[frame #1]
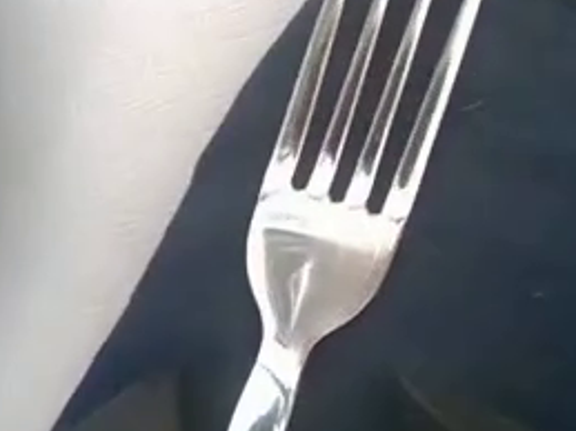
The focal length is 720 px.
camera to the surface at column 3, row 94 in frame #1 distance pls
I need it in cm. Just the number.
13.5
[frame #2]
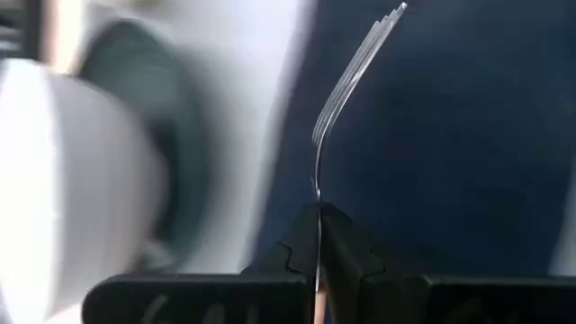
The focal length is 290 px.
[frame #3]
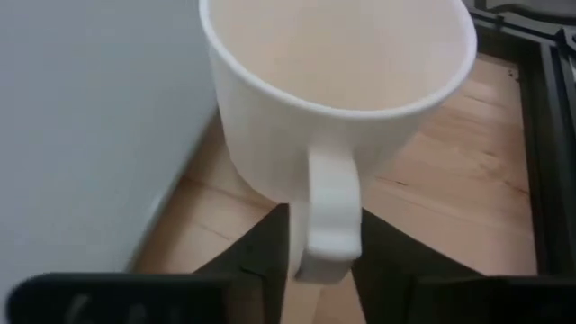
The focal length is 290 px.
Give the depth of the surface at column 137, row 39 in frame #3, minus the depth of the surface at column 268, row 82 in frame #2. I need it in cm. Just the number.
4.3
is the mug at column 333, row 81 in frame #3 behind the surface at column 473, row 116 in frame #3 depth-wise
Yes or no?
No
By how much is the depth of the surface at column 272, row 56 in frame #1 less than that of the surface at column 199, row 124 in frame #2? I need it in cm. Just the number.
5.9
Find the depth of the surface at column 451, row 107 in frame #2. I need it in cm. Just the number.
10.2
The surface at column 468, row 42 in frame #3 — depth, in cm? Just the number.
9.1
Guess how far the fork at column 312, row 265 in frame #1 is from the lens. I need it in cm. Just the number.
11.3
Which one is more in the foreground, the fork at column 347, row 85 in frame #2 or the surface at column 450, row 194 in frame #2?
surface at column 450, row 194 in frame #2
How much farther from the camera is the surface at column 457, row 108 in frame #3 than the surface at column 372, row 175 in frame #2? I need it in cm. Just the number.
8.1
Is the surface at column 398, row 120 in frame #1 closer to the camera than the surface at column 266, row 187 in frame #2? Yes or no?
Yes
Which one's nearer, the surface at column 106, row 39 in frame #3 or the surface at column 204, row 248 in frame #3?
surface at column 204, row 248 in frame #3
